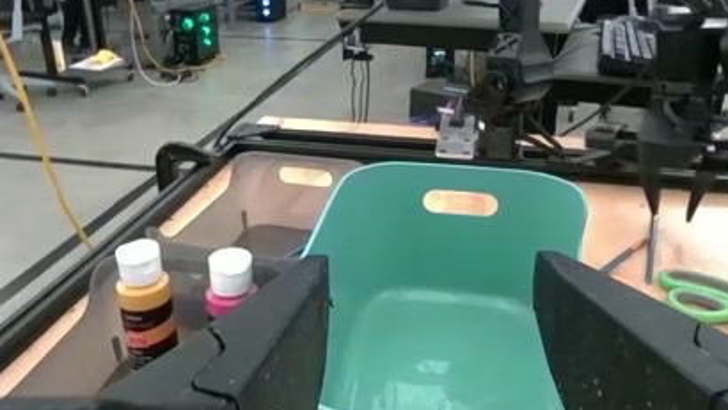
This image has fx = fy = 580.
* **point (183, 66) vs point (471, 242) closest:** point (471, 242)
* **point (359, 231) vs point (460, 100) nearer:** point (359, 231)
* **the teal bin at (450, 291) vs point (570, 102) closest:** teal bin at (450, 291)
